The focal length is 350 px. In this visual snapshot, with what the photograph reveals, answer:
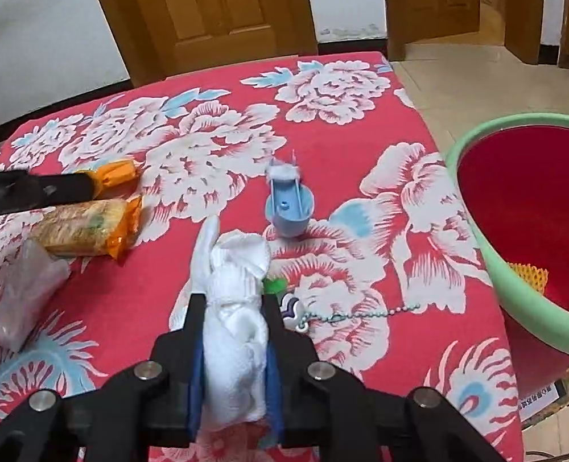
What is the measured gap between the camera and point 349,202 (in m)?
0.215

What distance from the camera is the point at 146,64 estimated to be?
160.7 centimetres

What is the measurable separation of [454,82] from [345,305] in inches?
62.72

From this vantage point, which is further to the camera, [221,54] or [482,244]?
[221,54]

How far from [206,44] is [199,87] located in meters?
1.586

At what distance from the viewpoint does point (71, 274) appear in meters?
0.203

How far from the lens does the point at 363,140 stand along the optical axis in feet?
0.840

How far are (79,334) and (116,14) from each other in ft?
5.668

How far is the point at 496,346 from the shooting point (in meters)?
0.140

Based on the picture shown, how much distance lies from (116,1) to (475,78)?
5.790 feet

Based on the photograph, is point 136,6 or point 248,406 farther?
point 136,6

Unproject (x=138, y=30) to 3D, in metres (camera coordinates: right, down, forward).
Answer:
(-0.729, -1.055, 1.490)

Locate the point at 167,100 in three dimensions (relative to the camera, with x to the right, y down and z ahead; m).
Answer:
(-0.128, -0.147, 0.355)

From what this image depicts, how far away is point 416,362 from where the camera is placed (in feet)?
0.473

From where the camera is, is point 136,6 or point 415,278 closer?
point 415,278

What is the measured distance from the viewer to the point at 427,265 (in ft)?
0.581

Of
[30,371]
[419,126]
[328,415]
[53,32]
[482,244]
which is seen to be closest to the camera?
[328,415]

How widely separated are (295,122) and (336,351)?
0.197 m

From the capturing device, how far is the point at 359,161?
0.240 m

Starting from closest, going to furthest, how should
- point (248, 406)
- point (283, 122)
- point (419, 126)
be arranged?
1. point (248, 406)
2. point (419, 126)
3. point (283, 122)

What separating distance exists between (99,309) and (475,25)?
251.2cm

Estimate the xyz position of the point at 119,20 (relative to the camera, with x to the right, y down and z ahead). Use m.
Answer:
(-0.772, -1.034, 1.338)

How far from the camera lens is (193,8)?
1.506m
